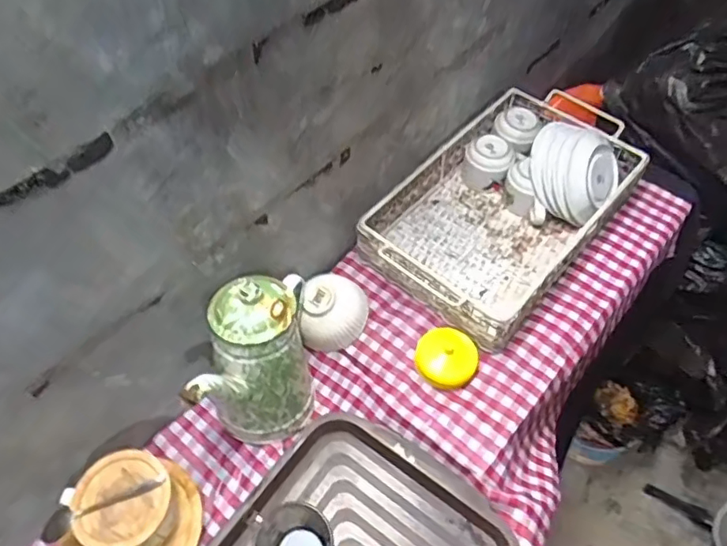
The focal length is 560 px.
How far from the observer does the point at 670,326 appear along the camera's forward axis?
1185 mm

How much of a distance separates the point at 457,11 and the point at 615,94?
374 millimetres

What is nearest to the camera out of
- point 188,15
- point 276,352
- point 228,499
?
point 188,15

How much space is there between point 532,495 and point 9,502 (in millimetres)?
587

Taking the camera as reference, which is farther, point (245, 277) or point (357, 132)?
point (357, 132)

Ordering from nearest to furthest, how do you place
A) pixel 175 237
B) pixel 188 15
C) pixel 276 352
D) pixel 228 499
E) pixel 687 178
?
1. pixel 188 15
2. pixel 175 237
3. pixel 276 352
4. pixel 228 499
5. pixel 687 178

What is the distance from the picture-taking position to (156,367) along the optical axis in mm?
641

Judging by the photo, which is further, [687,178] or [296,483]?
[687,178]

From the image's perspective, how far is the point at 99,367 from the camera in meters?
0.57

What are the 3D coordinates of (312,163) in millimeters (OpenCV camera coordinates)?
(-61, -130, 663)

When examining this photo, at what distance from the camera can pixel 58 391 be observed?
54.4 centimetres

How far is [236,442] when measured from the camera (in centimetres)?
72.1

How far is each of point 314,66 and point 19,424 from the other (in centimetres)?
44.9

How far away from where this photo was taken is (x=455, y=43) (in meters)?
0.78

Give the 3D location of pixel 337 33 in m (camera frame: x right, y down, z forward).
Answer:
(-0.027, -0.242, 0.564)

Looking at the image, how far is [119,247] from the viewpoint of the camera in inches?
19.63

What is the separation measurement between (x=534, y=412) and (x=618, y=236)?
335mm

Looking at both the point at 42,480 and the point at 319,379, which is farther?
the point at 319,379

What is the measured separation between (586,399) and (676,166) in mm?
741

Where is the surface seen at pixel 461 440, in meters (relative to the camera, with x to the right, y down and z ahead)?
(0.122, 0.207, 0.687)

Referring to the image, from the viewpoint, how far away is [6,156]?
0.37 metres

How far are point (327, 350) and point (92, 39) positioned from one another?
1.646ft

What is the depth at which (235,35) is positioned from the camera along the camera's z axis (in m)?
0.47
